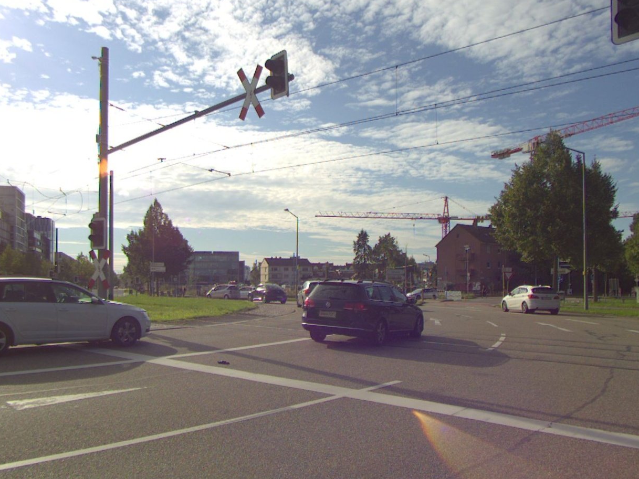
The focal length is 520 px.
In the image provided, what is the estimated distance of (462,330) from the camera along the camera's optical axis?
49.9 feet

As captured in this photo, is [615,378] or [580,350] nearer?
[615,378]

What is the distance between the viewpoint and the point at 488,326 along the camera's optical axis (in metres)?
17.1

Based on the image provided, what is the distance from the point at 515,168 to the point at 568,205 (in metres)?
4.89

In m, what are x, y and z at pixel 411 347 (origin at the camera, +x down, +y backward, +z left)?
(2.25, -11.41, -1.96)

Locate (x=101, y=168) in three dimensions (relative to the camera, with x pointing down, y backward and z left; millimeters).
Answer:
(-2250, -16229, 7122)

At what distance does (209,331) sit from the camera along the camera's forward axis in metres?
13.2

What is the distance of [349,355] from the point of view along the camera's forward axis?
10002mm

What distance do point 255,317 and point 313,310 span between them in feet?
23.6

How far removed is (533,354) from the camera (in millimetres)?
11168

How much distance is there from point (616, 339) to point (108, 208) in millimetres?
30053

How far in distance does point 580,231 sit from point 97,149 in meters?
29.6

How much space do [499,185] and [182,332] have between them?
32.7 metres

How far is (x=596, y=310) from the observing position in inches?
1204

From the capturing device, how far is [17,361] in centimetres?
810

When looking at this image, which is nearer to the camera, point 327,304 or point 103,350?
point 103,350

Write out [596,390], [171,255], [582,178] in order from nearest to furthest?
1. [596,390]
2. [582,178]
3. [171,255]

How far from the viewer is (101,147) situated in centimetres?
1633

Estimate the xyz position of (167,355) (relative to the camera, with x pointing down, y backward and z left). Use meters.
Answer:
(2.06, -9.14, 2.80)

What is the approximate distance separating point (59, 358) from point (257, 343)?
4.19 metres

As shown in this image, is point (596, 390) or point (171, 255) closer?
point (596, 390)

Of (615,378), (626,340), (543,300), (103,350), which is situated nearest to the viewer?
(615,378)

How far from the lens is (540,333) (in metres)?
15.4
